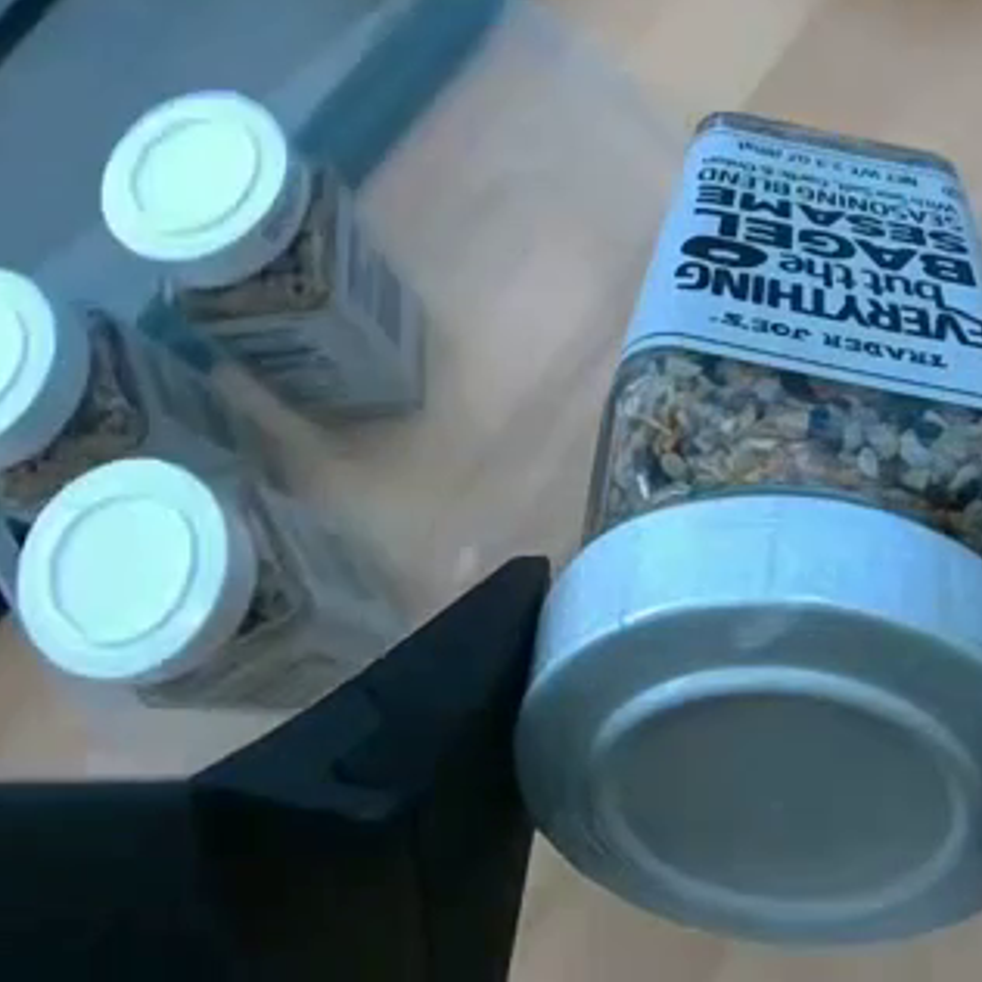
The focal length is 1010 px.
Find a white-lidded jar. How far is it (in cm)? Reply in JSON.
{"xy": [231, 209], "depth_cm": 22.6}
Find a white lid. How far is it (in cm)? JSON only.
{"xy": [797, 753], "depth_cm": 7.8}
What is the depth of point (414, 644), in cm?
8.1
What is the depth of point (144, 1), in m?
1.443
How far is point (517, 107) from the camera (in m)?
0.359
